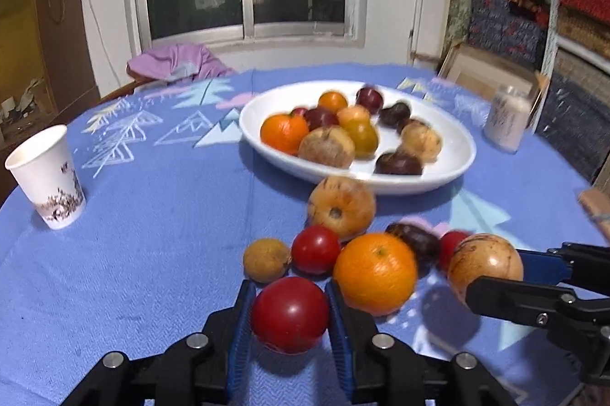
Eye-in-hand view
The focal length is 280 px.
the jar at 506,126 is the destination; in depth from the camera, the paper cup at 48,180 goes farther
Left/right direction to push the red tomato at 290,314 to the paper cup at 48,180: left.
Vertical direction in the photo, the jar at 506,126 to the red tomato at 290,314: down.
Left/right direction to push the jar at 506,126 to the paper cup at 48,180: left.
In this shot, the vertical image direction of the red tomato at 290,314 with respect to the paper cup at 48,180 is down.
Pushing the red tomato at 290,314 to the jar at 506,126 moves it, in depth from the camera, farther
